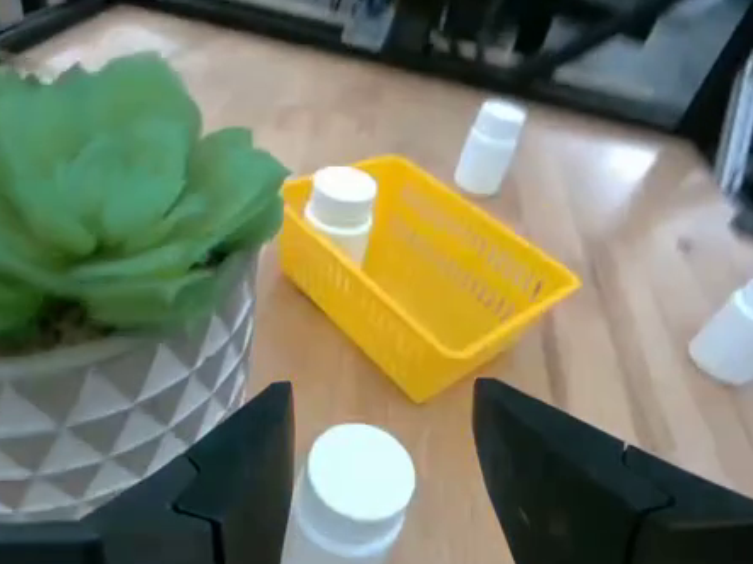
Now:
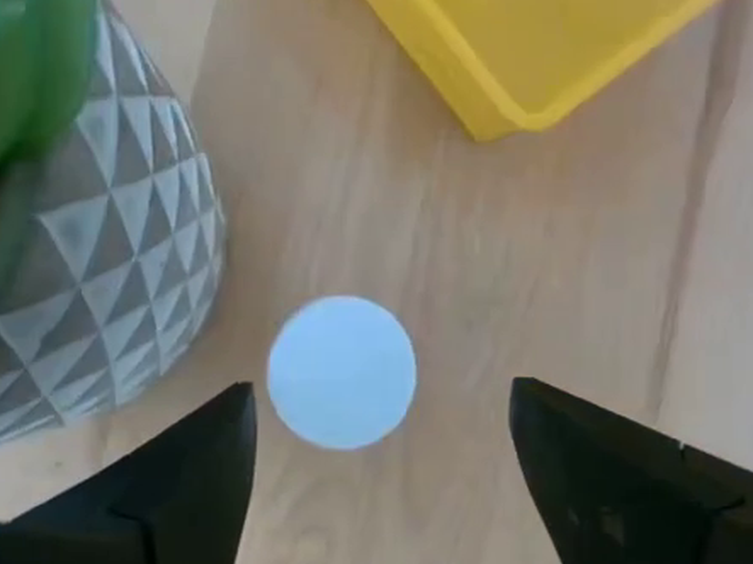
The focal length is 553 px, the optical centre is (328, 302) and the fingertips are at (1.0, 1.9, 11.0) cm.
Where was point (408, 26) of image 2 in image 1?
[365, 328]
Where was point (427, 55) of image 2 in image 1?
[379, 343]
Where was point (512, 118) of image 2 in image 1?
[445, 353]
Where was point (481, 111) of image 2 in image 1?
[420, 368]
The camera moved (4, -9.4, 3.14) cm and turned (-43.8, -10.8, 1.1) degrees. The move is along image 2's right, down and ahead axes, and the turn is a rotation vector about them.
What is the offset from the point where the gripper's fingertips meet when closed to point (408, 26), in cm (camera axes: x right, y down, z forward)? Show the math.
Same point in image 1: (365, 328)
Lens distortion: small
Without the rotation = (365, 328) rotated by (43.8, 10.8, -1.1) degrees = (505, -195)
Parallax in y = -195 - 26 = -221 px
Pixels from centre = -195 - 302 = -497 px
Depth = (focal length * move down - pixels from centre * move ahead) / parallax = (553 * (-9.4) - (-497) * 3.14) / (-221) = (-5198.2 - (-1560.58)) / (-221) = -3637.62 / (-221) = 16.5 cm
Right of the camera = (x - centre x) * depth / focal length = (408 - 328) * 16.5 / 553 = 2.4 cm
Down from the camera = (y - centre y) * depth / focal length = (26 - 302) * 16.5 / 553 = -8.2 cm
From the fingertips = (right, down, depth) - fingertips = (2.4, -8.2, 16.5) - (1.0, 1.9, 11.0) = (1.4, -10.1, 5.5) cm
Would the fingertips close on that exact spot? no
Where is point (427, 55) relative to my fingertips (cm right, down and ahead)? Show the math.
Same point in image 1: (379, 343)
Lens distortion: small
Without the rotation = (379, 343) rotated by (43.8, 10.8, -1.1) degrees = (522, -170)
Parallax in y = -170 - 55 = -225 px
Pixels from centre = -170 - 302 = -472 px
Depth = (focal length * move down - pixels from centre * move ahead) / parallax = (553 * (-9.4) - (-472) * 3.14) / (-225) = (-5198.2 - (-1482.08)) / (-225) = -3716.12 / (-225) = 16.5 cm
Right of the camera = (x - centre x) * depth / focal length = (427 - 328) * 16.5 / 553 = 3.0 cm
Down from the camera = (y - centre y) * depth / focal length = (55 - 302) * 16.5 / 553 = -7.4 cm
From the fingertips = (right, down, depth) - fingertips = (3.0, -7.4, 16.5) - (1.0, 1.9, 11.0) = (2.0, -9.3, 5.5) cm
Would the fingertips close on that exact spot? no
